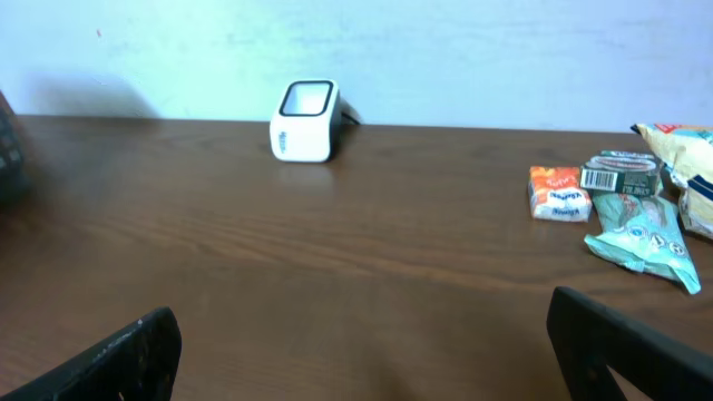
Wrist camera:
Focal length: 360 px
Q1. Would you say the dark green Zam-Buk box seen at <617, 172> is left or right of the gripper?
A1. Right, that's it.

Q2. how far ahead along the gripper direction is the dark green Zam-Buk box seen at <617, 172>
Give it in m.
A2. Approx. 0.260 meters.

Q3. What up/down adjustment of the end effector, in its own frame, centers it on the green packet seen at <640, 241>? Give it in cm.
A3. Move 8.6 centimeters down.

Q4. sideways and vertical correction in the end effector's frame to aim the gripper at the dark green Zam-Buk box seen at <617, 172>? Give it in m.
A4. Shift 0.257 meters right and 0.051 meters down.

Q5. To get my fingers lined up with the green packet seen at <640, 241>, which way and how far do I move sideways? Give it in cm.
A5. 24.0 centimeters right or so.

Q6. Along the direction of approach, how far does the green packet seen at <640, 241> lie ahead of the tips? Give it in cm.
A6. 19.0 centimeters forward.

